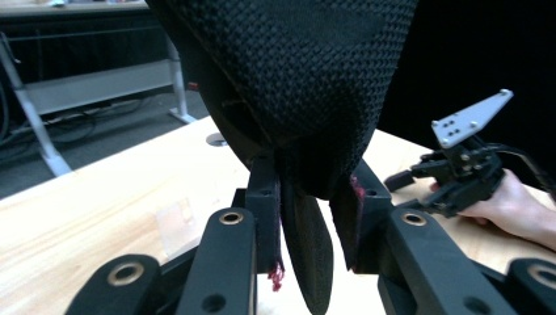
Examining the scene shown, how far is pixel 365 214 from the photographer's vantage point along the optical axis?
77 millimetres

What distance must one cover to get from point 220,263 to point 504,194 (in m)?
0.451

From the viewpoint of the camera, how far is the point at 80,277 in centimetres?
32.8

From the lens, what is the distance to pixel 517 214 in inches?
14.82

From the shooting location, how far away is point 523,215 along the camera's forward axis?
375 mm

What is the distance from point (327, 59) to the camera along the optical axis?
0.062 metres

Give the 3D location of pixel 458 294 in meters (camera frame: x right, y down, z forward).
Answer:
(0.033, 0.025, 0.051)

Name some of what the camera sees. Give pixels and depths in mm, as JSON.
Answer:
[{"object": "hat", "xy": [295, 72], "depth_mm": 61}]

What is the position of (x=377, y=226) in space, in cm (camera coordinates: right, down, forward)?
(2.7, 1.9, 7.8)

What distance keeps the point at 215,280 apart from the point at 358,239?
0.044 meters

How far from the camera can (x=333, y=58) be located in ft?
0.203

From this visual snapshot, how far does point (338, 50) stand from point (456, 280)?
0.052 m

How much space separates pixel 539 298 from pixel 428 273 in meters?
0.019

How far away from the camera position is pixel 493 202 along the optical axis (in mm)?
381

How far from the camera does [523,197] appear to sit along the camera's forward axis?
0.378 meters
